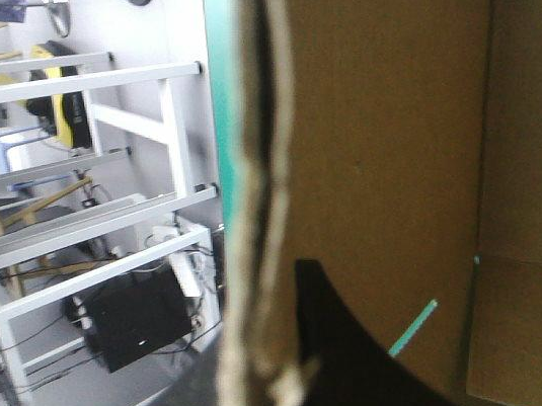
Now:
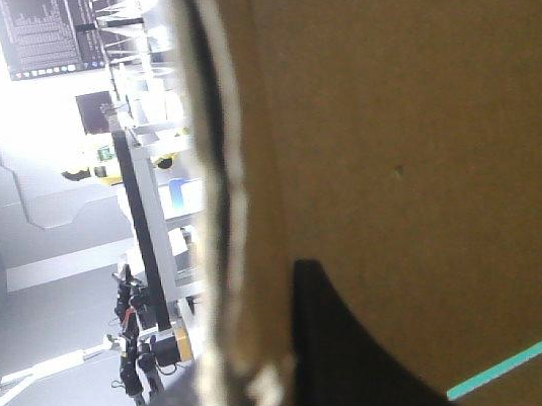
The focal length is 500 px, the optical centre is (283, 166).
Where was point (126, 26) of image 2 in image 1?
out of view
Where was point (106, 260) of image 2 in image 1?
out of view
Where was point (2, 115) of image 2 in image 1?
out of view
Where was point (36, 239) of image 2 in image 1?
out of view
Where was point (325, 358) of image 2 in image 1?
on the gripper
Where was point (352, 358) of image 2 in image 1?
on the gripper
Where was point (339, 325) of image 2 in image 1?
on the gripper
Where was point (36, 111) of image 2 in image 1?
out of view
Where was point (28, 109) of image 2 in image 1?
out of view
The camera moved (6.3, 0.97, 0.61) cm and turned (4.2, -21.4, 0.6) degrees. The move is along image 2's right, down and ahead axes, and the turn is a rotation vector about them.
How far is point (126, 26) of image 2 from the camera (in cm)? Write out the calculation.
In image 1: out of view, so can't triangulate
Depth ~ 269.6 cm
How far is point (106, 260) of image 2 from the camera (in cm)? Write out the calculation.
In image 1: out of view, so can't triangulate
Depth ~ 475.2 cm
